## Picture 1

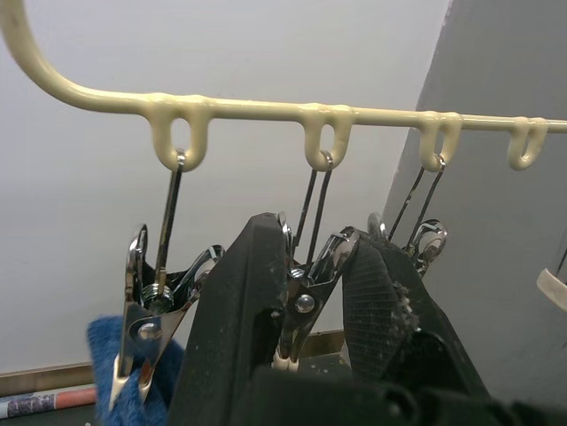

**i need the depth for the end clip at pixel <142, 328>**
Approximately 113mm.

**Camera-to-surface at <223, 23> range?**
The surface at <223, 23> sits about 539mm away.

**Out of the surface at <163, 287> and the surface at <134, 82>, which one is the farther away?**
It would be the surface at <134, 82>.

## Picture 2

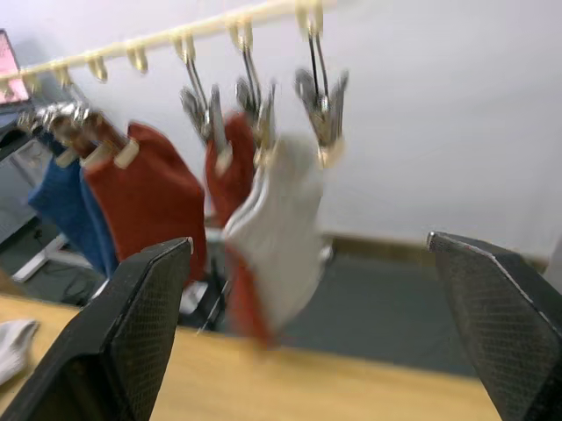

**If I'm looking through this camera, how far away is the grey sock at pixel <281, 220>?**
About 264mm.

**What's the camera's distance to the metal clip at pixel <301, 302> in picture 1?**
I'd estimate 100mm.

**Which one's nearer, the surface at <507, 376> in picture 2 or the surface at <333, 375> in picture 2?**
The surface at <507, 376> in picture 2 is the nearer one.

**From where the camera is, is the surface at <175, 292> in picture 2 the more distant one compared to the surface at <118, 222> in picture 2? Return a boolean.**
false

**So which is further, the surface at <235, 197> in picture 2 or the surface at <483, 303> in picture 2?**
The surface at <235, 197> in picture 2 is more distant.

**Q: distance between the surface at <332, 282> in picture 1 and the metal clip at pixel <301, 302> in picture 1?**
Best guess: 11mm.

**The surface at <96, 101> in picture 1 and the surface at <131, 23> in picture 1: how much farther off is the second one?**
Depth difference is 394mm.

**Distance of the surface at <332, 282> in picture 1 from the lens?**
Approximately 103mm.

